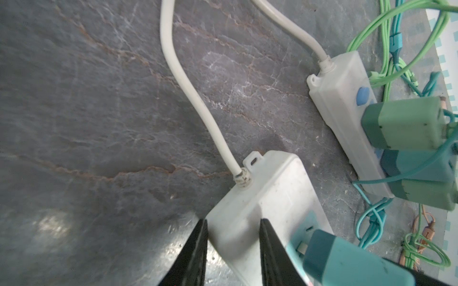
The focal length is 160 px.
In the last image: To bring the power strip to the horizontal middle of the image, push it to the left.
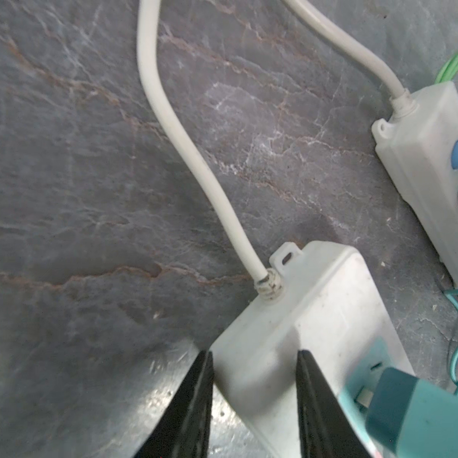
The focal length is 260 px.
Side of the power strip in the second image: right.
